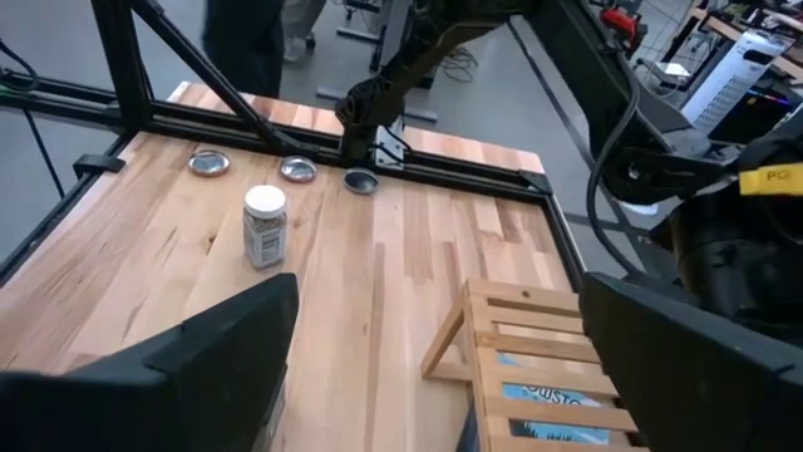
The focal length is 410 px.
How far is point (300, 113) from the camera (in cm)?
80.5
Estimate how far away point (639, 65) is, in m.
3.730
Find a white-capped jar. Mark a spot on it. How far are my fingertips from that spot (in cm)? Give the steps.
Where the fingertips would meet: pixel (438, 293), depth ≈ 10.9 cm
White-capped jar: pixel (266, 200), depth ≈ 47.5 cm
Forward = object depth - fingertip depth = 47.5 - 10.9 = 36.6 cm
Right of the fingertips ≈ -16.4 cm
Down from the fingertips ≈ -4.6 cm
Total distance = √(forward² + right² + down²) = √(36.6² + (-16.4)² + (-4.6)²) = 40.4 cm
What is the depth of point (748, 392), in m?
0.061
